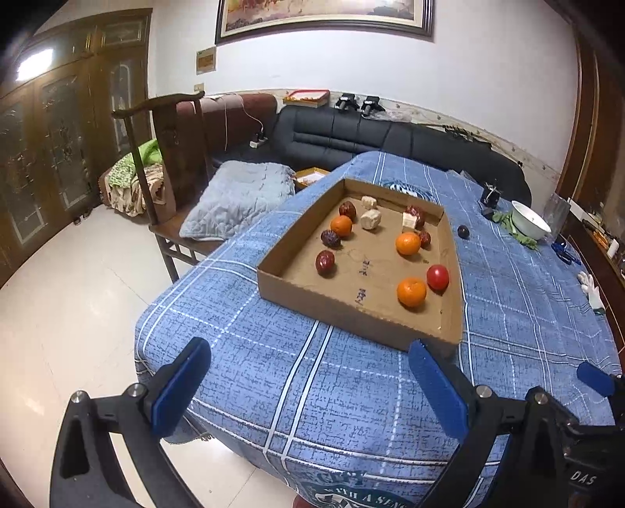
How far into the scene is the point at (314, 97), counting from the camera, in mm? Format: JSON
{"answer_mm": 1353}
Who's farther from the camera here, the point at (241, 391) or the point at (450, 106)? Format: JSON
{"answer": "point at (450, 106)"}
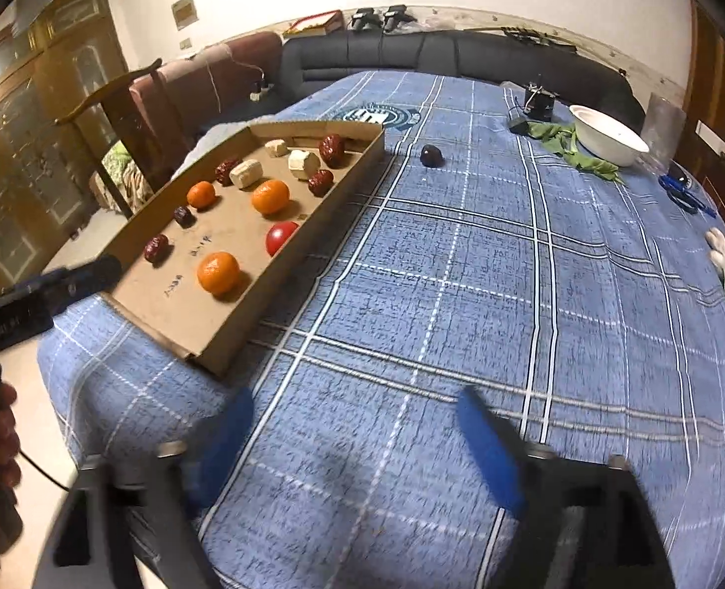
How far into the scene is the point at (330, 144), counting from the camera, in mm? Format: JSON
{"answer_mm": 300}
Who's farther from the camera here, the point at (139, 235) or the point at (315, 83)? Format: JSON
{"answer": "point at (315, 83)"}
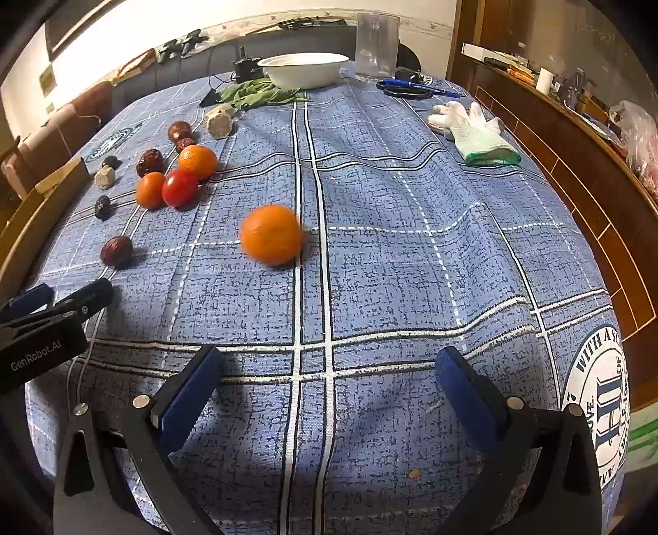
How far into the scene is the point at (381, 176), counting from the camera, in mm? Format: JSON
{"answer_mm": 177}
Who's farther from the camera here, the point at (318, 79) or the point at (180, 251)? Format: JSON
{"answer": "point at (318, 79)"}
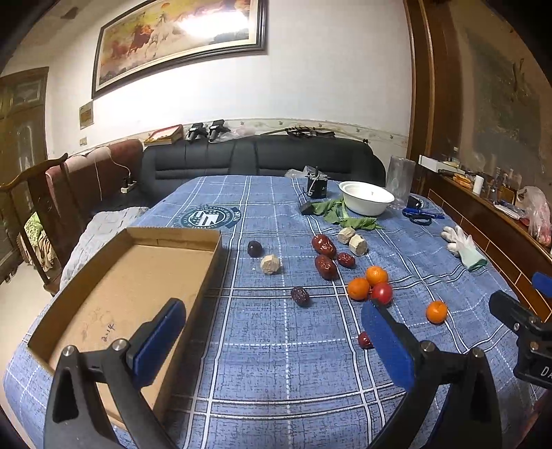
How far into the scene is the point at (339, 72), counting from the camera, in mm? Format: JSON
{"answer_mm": 1147}
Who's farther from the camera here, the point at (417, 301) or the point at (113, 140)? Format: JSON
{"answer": "point at (113, 140)"}
